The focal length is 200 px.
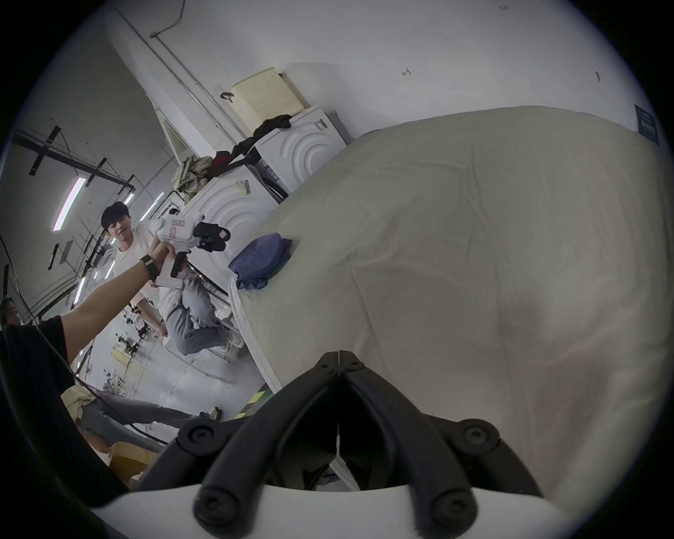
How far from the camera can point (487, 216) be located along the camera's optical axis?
0.723 feet

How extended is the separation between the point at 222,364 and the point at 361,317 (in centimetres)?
152.2

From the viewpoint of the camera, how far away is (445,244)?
0.238 meters

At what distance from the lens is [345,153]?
92.1 cm

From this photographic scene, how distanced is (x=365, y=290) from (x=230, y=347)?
51.80 inches

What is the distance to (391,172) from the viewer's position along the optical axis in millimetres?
466

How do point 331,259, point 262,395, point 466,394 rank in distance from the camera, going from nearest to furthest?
1. point 466,394
2. point 331,259
3. point 262,395

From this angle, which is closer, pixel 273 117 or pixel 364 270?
pixel 364 270

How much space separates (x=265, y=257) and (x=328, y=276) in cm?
19.8

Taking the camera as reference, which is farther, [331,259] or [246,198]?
[246,198]

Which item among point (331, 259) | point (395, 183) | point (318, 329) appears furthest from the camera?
point (395, 183)

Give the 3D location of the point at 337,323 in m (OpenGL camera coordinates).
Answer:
(0.001, -0.072, -0.263)

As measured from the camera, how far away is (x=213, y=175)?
79.9cm

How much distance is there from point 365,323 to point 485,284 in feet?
0.485

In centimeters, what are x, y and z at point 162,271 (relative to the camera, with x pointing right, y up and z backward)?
(-44.7, -0.5, -38.2)

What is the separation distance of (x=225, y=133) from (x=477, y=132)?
1.971m

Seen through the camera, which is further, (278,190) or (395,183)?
(278,190)

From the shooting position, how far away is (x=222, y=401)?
3.298 feet

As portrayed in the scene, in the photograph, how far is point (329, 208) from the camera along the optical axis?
52.6 cm

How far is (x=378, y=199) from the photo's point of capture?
0.408 meters

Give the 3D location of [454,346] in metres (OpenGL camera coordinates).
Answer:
(0.112, -0.073, -0.160)

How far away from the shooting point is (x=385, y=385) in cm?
7.0

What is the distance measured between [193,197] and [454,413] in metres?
1.133
